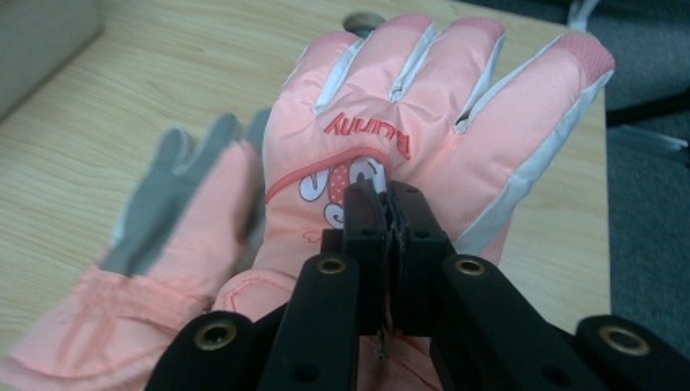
**Question:** Work out how far the point at x=241, y=173 is from the camera's viewpoint.
**Answer:** around 216 mm

**Question:** Tell me the distance from the viewpoint to the point at x=519, y=21.
**Answer:** around 395 mm

**Question:** Estimate the camera's range to the point at x=664, y=225.
**Answer:** around 974 mm

**Question:** Which is at a greater distance from the camera, the point at x=596, y=206 or the point at x=52, y=308?
**Answer:** the point at x=596, y=206

**Question:** Tell me the distance from the viewpoint to the point at x=254, y=171.
**Answer:** around 222 mm

**Question:** I'd like the distance from the camera to the point at x=157, y=126.
**Answer:** around 304 mm

**Question:** Now find how far the point at x=519, y=21 is from the point at x=241, y=173.
**Answer:** around 364 mm

**Question:** Kindly provide the distance between the point at x=157, y=126 and the point at x=254, y=171.
**Answer:** around 141 mm

